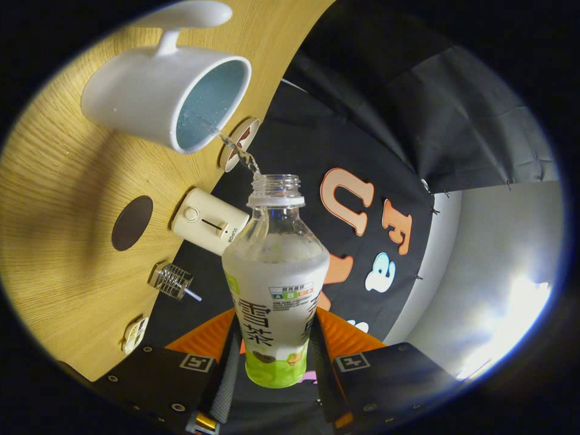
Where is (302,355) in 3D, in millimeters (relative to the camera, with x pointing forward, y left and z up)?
(113, -12, -118)

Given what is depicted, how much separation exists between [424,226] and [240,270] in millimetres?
1465

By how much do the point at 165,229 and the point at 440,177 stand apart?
153.9 centimetres

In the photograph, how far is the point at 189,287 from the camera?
56.5 cm

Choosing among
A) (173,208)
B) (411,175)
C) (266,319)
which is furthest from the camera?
(411,175)

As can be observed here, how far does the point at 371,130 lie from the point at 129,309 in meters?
1.317

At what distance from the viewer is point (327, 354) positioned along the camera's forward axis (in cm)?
7.4

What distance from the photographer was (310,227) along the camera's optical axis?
2.473ft

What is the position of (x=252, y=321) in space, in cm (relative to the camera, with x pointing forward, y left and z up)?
(9.4, 2.0, -6.6)

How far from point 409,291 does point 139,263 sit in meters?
1.419

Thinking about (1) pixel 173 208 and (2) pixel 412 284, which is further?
(2) pixel 412 284

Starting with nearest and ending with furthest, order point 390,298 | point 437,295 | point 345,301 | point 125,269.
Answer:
point 125,269 < point 345,301 < point 390,298 < point 437,295

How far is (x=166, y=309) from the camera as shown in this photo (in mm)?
522

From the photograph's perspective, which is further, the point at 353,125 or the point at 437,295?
the point at 437,295

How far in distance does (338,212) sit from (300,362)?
74.4cm

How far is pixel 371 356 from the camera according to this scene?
0.062 metres

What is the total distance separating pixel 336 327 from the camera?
10.2cm

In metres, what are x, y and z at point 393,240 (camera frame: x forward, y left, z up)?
(0.965, -0.559, -0.134)

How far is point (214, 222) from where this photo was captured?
1.228 ft

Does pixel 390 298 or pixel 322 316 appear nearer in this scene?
pixel 322 316

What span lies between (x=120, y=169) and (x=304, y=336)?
217 millimetres

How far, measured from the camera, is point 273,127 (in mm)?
783

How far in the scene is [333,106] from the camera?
871 millimetres
